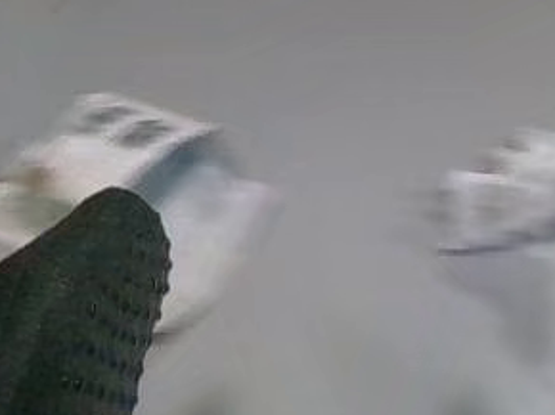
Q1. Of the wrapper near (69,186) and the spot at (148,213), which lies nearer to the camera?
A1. spot at (148,213)

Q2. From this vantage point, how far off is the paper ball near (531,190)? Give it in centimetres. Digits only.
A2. 29.9

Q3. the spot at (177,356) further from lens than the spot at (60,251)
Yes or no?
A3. Yes

